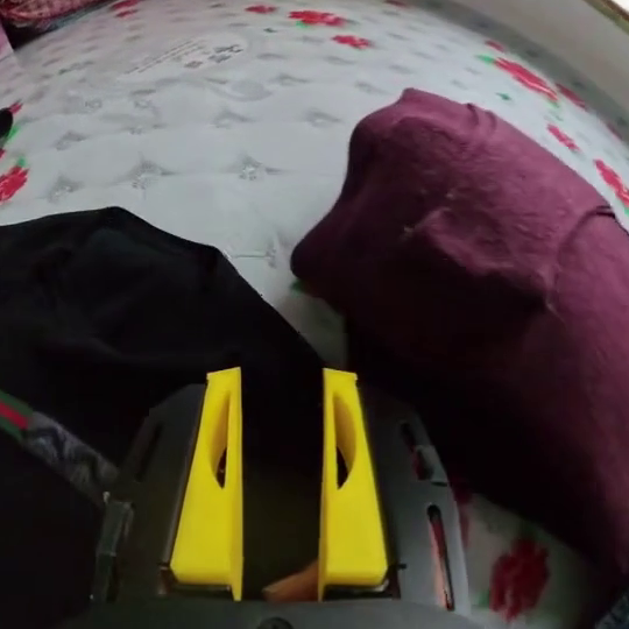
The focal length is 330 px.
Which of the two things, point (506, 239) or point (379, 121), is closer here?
point (506, 239)

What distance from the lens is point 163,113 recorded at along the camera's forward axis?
467 mm

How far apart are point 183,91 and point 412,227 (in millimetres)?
542

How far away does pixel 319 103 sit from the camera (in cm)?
50.7

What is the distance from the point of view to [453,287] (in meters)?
0.196

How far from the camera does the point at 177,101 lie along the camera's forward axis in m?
0.485

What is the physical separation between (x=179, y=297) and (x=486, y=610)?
1.495 feet

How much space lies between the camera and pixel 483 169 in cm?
21.9

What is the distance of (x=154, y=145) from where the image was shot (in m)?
0.426

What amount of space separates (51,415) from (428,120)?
43.8 centimetres

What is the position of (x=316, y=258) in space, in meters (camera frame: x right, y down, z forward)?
(0.002, -0.049, 0.287)

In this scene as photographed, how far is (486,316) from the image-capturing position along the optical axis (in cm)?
18.7

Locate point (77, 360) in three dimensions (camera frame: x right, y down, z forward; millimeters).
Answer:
(-225, 35, 256)

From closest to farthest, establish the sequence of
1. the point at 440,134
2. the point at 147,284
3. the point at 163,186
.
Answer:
the point at 440,134
the point at 147,284
the point at 163,186

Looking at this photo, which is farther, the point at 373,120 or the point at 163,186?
the point at 163,186

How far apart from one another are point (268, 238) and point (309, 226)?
0.049 meters

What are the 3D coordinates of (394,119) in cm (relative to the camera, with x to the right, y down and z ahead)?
(7.9, -18.4, 28.5)

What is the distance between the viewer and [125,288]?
30.7 centimetres

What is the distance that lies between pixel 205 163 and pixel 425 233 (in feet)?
1.099

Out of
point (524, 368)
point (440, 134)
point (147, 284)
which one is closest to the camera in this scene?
point (524, 368)

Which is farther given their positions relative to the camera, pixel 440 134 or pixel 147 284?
pixel 147 284

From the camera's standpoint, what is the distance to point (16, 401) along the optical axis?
228 millimetres

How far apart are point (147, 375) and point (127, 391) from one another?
24 millimetres
